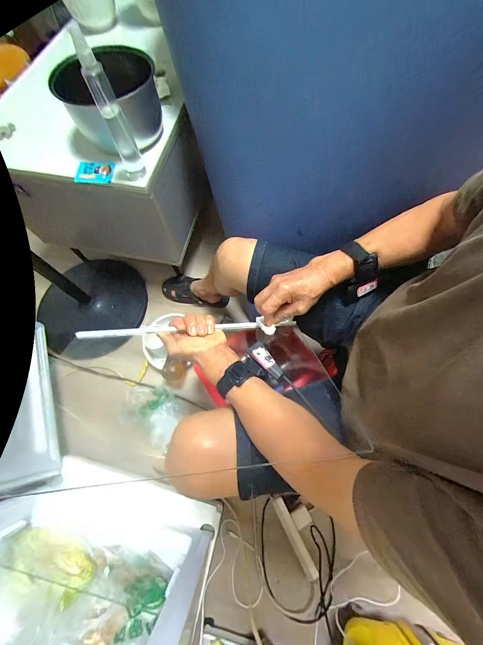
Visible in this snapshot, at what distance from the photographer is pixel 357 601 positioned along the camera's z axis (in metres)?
0.61

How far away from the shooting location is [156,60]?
60.6 centimetres

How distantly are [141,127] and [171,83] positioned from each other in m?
0.18

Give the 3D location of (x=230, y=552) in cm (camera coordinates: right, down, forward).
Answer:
(-2.9, 62.3, 65.4)

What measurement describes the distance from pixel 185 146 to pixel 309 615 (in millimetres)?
1166

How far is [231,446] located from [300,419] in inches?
4.22

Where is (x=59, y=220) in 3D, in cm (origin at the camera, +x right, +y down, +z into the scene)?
(-53.0, -29.8, 70.3)

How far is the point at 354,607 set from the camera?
23.64 inches

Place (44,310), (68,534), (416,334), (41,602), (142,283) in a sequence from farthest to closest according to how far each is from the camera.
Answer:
(142,283)
(44,310)
(68,534)
(41,602)
(416,334)

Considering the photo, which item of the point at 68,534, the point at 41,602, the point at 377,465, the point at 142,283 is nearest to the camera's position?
the point at 377,465

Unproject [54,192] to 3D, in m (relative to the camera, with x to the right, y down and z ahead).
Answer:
(-0.462, -0.321, 0.595)

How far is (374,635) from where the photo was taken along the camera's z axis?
0.49m

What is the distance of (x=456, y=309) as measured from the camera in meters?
0.21

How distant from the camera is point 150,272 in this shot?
0.96m

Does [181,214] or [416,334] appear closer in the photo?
[416,334]

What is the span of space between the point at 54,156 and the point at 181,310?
0.55 meters

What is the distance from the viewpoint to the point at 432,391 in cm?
22.0

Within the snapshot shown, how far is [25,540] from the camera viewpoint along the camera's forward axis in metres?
0.52

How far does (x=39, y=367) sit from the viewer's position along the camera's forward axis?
72.8 centimetres

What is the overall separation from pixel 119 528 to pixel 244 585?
35.9 centimetres

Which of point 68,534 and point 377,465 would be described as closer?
point 377,465

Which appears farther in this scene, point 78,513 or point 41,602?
point 78,513

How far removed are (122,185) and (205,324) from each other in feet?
1.21
